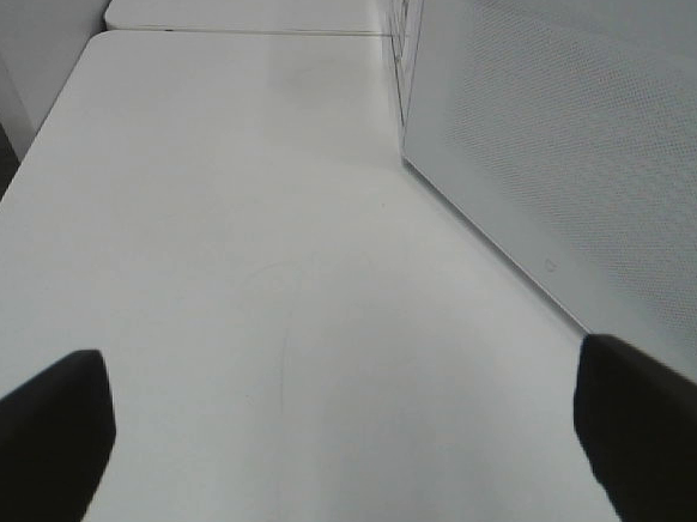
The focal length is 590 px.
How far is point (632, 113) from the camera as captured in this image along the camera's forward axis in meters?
0.320

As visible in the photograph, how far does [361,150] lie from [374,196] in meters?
0.063

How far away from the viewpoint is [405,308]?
0.436 m

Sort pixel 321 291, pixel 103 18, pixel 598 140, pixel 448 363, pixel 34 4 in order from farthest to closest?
pixel 103 18
pixel 34 4
pixel 321 291
pixel 448 363
pixel 598 140

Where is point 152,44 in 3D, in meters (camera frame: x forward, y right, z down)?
(0.650, -0.220, -0.243)

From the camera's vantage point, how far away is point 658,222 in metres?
0.336

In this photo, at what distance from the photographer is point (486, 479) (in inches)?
14.19

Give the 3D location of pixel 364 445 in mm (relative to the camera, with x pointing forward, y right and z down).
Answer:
(370, 10, 113)

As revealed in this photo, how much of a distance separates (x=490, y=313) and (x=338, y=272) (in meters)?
0.116

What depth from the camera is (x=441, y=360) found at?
41.0 centimetres

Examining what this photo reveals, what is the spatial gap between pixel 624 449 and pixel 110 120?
56.1 cm

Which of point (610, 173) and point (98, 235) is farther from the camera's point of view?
point (98, 235)

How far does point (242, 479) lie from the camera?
1.164ft

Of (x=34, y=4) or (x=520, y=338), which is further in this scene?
(x=34, y=4)

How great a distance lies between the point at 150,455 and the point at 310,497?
9.9 centimetres

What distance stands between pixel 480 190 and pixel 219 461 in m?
0.269

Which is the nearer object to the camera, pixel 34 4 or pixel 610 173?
pixel 610 173

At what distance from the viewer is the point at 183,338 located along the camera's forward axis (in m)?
0.414

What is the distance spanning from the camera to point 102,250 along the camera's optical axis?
46.1cm

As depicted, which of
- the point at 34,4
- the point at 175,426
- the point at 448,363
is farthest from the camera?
the point at 34,4

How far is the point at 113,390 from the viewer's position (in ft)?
1.270

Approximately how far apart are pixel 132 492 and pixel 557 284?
0.310 meters

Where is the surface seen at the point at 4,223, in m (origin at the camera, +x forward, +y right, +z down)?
(0.476, -0.278, -0.031)
